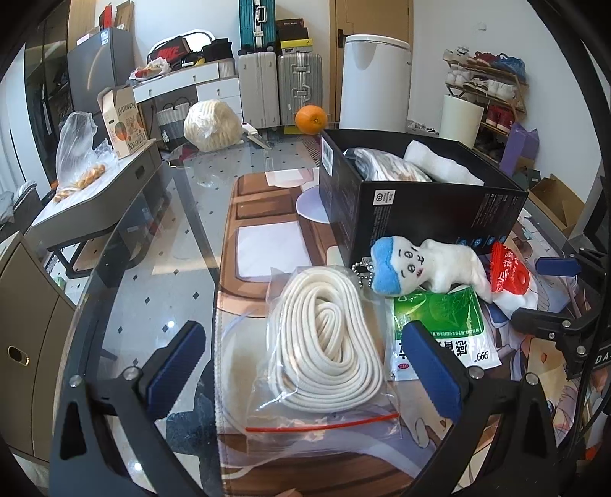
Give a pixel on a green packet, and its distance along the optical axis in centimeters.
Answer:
(439, 329), 12.5 centimeters

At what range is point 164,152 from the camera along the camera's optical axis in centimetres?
180.1

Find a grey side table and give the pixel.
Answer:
(96, 191)

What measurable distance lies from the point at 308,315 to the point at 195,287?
0.316ft

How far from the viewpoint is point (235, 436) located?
0.090 meters

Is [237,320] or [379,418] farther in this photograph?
[237,320]

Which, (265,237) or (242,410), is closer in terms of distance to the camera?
(242,410)

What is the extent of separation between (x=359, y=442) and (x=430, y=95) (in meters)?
2.677

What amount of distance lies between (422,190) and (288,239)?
0.115m

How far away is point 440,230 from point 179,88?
2050 mm

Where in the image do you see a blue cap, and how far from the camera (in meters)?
(385, 267), 0.130 meters

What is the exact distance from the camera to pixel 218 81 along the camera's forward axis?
1.366 metres

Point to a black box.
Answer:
[428, 207]

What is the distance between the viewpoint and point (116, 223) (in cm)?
65.3

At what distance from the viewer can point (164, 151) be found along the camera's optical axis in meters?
1.804

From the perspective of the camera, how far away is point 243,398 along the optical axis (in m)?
0.106

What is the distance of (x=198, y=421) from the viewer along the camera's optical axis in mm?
94

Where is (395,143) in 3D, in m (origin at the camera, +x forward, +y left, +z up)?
(0.214, -0.096, 0.115)

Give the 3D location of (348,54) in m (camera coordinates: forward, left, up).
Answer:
(0.316, -0.084, 0.373)

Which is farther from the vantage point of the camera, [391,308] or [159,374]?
[391,308]

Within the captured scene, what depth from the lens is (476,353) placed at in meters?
0.112
